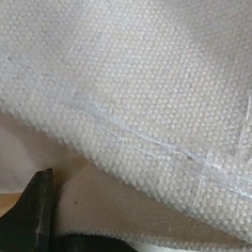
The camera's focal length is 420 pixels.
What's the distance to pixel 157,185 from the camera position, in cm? I'd estimate 8.2 cm.
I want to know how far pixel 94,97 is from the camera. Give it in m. About 0.087 m.
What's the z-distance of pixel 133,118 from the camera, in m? It's about 0.087 m away.
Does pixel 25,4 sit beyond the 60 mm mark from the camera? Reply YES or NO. YES
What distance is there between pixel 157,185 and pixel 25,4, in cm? Estimated: 4.9 cm.
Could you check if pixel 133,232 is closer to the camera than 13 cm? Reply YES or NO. YES
